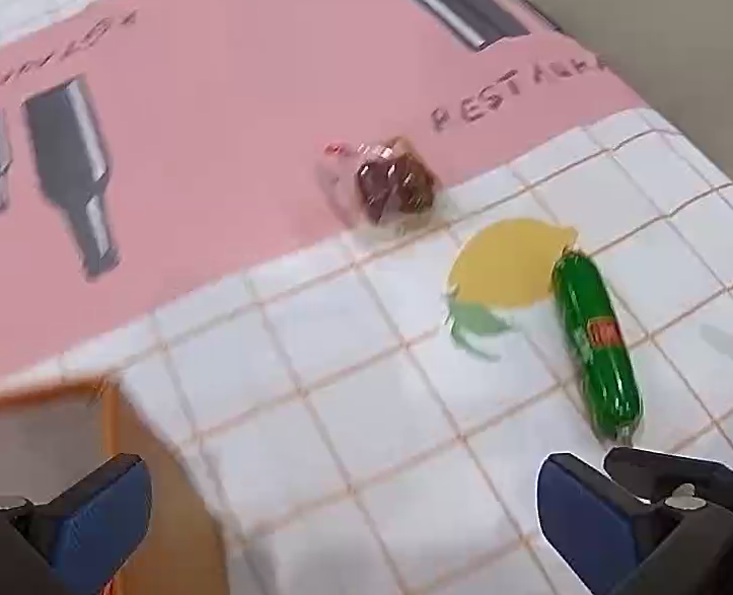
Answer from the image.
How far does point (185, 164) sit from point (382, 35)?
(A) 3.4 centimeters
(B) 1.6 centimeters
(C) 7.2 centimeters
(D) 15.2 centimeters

D

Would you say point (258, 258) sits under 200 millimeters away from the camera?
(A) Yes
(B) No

B

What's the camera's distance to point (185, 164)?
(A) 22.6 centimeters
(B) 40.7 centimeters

B

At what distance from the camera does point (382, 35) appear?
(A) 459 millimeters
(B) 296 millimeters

A

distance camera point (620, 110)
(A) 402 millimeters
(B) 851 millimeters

A

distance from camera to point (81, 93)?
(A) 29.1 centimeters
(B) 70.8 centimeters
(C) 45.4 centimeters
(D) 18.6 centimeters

C

